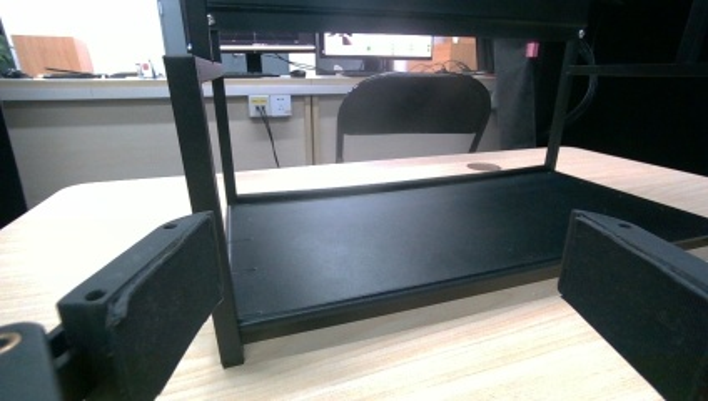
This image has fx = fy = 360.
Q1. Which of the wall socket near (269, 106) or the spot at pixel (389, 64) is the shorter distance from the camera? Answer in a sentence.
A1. Between the wall socket near (269, 106) and the spot at pixel (389, 64), the one that comes first in depth is the wall socket near (269, 106).

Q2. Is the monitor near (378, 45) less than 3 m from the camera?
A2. Yep

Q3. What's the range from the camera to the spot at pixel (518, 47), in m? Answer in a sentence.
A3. The spot at pixel (518, 47) is at a depth of 1.461 m.

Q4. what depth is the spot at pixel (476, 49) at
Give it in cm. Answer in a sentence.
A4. Measured from the camera, the spot at pixel (476, 49) is 195.4 cm away.

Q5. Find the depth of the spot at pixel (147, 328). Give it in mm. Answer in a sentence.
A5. In camera coordinates, the spot at pixel (147, 328) has a depth of 64 mm.

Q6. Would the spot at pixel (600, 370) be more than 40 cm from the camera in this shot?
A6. Nope

